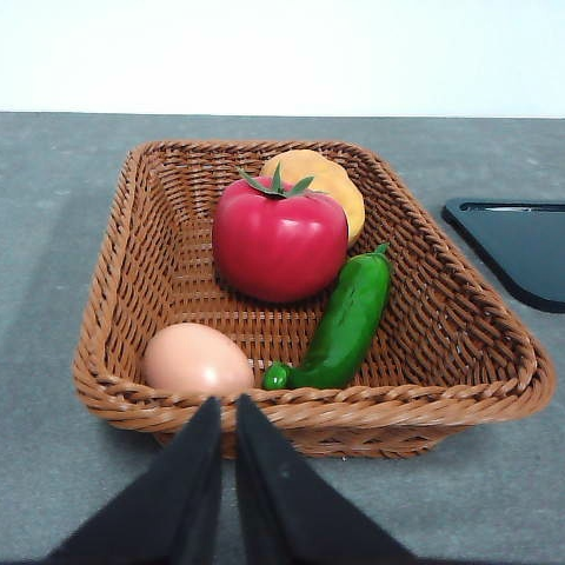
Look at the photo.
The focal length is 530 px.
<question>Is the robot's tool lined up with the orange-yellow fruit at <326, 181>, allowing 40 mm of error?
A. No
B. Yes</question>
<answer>A.</answer>
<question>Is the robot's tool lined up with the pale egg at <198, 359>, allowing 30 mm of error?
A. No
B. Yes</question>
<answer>A.</answer>
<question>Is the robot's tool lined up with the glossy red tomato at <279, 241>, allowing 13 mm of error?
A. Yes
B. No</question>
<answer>B.</answer>
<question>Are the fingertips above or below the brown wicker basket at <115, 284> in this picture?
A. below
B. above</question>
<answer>A.</answer>
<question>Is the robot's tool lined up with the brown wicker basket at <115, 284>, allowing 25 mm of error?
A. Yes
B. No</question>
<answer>B.</answer>
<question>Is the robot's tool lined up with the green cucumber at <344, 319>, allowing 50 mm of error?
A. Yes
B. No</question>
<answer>B.</answer>
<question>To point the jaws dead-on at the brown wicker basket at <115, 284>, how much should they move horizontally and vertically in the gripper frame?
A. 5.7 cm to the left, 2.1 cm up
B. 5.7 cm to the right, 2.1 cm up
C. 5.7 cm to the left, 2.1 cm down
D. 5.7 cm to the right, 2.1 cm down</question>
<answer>C.</answer>
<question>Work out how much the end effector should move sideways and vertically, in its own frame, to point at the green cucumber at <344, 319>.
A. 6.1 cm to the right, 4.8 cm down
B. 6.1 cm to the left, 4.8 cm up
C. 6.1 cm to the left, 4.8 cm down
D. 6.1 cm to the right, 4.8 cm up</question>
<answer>A.</answer>
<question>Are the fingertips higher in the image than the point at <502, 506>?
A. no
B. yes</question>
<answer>B.</answer>
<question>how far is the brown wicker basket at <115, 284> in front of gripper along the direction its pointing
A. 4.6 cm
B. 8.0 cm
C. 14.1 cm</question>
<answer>C.</answer>
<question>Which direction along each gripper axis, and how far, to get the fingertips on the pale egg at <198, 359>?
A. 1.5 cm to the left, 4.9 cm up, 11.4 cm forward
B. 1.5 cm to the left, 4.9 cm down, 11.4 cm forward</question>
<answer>B.</answer>
